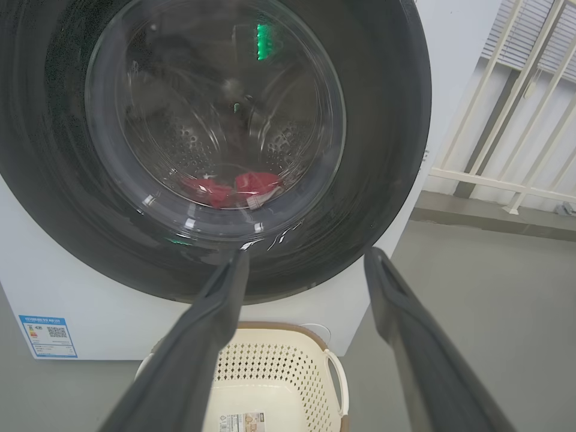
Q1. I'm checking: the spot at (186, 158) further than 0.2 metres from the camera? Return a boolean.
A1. true

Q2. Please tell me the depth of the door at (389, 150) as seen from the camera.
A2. 0.358 metres

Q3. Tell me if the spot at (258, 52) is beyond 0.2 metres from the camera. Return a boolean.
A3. true

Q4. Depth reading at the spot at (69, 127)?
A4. 0.336 metres

